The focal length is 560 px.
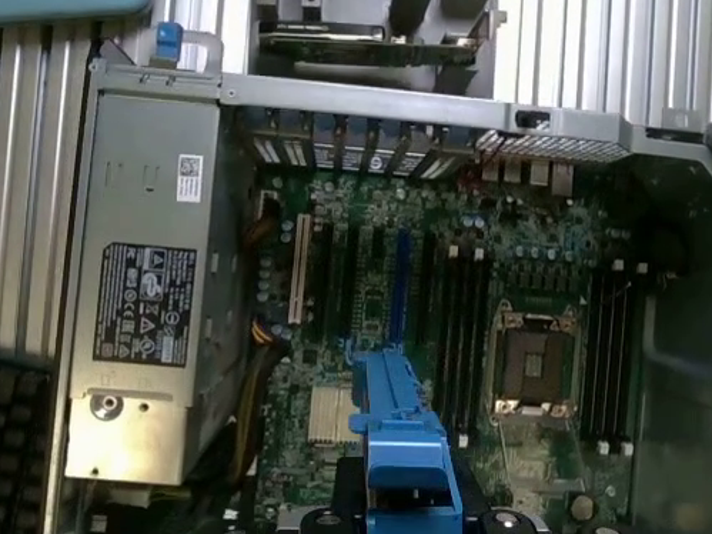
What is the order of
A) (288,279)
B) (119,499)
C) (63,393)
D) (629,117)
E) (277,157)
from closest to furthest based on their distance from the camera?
1. (63,393)
2. (119,499)
3. (277,157)
4. (288,279)
5. (629,117)

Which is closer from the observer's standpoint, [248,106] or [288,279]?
[248,106]

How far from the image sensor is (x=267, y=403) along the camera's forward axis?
451 millimetres

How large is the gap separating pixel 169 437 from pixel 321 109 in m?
0.196

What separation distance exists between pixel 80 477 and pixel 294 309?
18.4 centimetres

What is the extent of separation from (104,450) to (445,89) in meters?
0.369

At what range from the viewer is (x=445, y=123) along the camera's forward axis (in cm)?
30.8

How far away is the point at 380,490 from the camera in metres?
0.111

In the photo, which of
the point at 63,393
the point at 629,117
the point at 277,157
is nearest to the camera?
the point at 63,393

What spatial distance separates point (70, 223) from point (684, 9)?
1.729ft

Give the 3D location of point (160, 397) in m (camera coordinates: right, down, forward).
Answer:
(-0.105, 0.070, 0.303)

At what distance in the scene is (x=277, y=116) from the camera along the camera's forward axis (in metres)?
0.326

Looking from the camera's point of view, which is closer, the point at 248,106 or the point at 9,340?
the point at 248,106

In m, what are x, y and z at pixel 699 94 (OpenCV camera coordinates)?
(0.304, -0.152, 0.488)

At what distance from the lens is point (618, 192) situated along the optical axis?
0.460 metres

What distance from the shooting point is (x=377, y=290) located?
1.494ft

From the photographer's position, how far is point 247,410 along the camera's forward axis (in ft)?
1.222

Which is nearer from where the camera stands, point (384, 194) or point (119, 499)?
point (119, 499)

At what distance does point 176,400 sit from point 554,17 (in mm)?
435

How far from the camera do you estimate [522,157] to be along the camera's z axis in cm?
42.1

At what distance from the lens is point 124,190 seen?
302 mm

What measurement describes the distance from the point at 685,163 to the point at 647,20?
8.48 inches

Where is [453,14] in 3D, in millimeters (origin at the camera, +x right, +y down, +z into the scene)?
(83, -215, 472)
